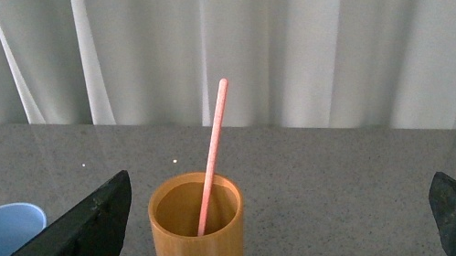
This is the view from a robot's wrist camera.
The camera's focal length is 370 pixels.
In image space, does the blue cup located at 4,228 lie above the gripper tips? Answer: no
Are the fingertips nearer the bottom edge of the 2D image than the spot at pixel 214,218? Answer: no
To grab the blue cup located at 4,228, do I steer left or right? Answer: left
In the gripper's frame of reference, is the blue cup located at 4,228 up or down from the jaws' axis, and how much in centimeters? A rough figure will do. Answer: down: 21
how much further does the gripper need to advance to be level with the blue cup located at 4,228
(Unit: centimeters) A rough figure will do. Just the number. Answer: 16
